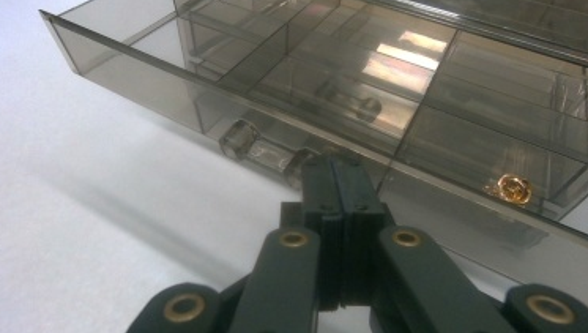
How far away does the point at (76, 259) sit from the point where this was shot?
0.173 metres
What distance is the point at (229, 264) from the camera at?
0.175 metres
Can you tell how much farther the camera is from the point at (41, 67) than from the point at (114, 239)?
0.094 metres
